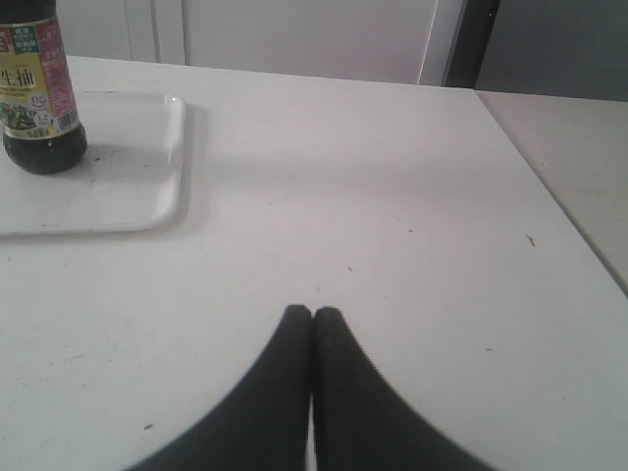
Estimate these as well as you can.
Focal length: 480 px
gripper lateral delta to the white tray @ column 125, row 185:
left 16.7 cm
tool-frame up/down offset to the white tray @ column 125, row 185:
down 5.9 cm
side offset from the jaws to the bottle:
left 22.9 cm
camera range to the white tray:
44.6 cm
